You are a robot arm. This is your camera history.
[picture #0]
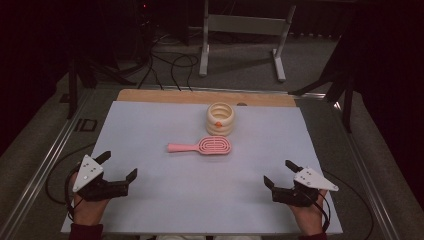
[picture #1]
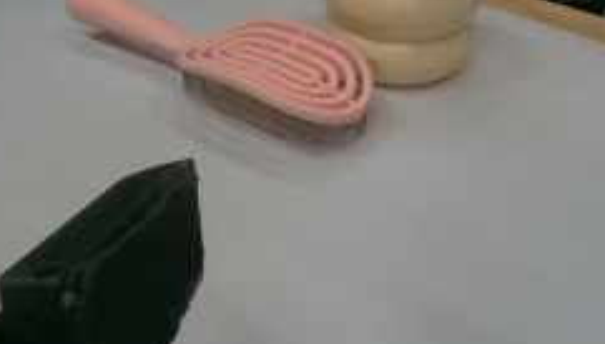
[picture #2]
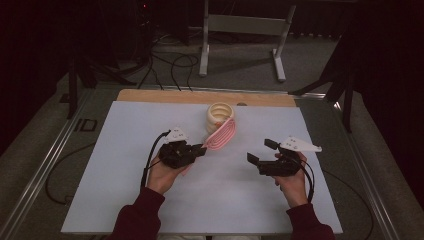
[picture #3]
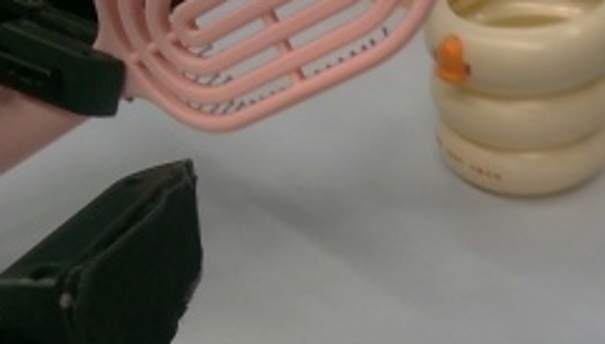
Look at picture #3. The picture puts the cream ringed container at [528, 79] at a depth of 232 mm.
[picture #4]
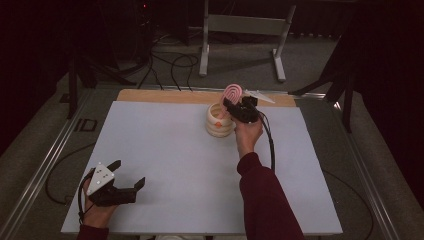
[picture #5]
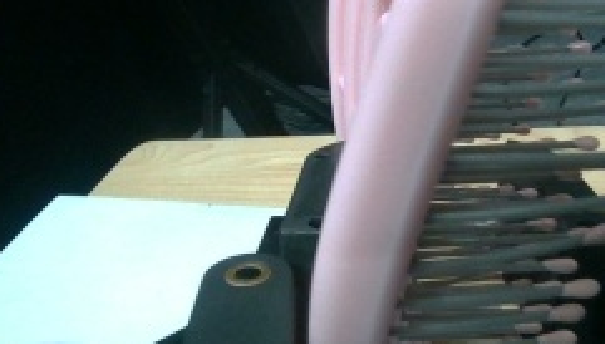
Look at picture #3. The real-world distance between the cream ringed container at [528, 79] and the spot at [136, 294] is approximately 207 mm.
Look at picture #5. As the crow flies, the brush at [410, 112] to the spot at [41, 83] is 1264 mm.
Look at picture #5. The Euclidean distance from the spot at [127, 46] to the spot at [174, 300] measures 1123 mm.
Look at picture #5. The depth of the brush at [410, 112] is 51 mm.
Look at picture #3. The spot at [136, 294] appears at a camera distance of 75 mm.
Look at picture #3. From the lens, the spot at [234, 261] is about 307 mm away.
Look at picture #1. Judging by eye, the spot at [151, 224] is 76 mm from the camera.
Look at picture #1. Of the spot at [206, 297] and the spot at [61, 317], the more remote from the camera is the spot at [206, 297].
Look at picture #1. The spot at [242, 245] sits 251 mm from the camera.
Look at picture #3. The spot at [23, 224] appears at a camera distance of 383 mm.
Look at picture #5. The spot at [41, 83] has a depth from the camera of 1183 mm.
